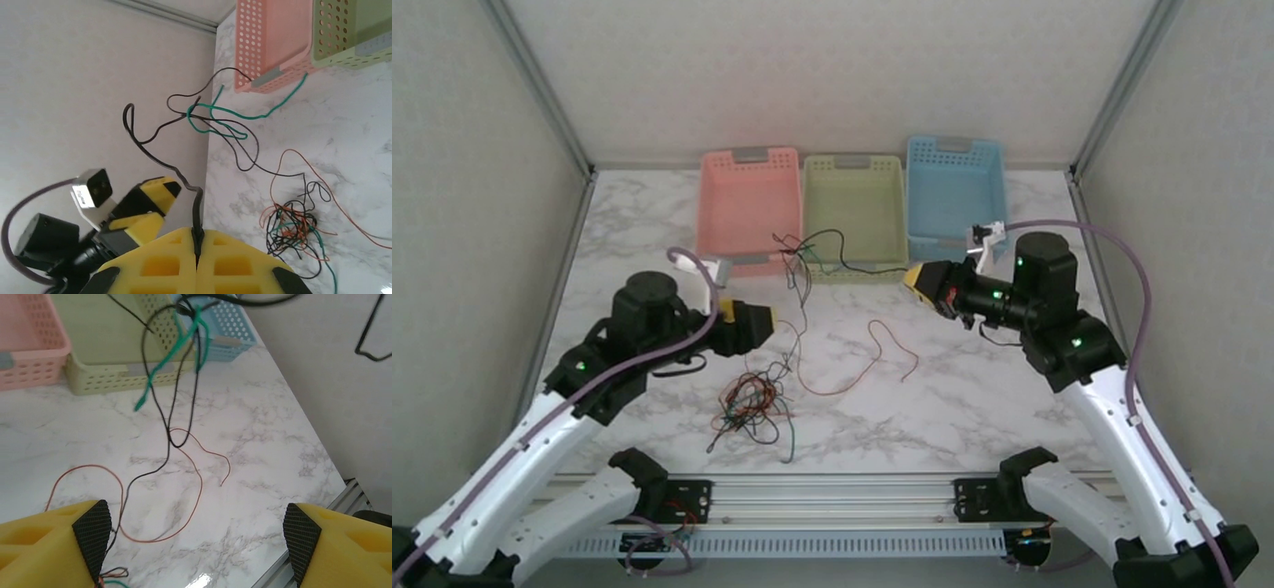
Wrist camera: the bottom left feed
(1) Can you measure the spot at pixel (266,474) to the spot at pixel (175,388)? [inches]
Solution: 10.4 in
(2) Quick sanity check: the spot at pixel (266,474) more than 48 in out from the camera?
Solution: No
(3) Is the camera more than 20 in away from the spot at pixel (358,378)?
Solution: Yes
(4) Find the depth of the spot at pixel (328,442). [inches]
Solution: 29.4 in
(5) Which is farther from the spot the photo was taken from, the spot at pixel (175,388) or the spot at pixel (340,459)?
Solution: The spot at pixel (340,459)
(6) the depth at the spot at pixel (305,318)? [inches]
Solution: 27.8 in
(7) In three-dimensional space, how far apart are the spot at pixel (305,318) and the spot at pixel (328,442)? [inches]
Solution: 15.1 in
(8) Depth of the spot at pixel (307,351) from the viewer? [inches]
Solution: 28.7 in
